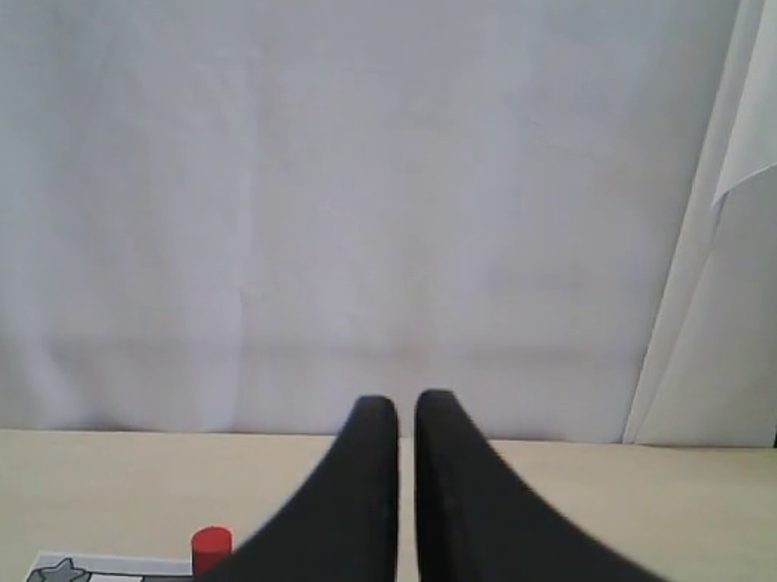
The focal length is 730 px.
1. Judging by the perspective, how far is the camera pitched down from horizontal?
about 20 degrees
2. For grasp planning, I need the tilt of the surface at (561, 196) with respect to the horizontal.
about 88 degrees
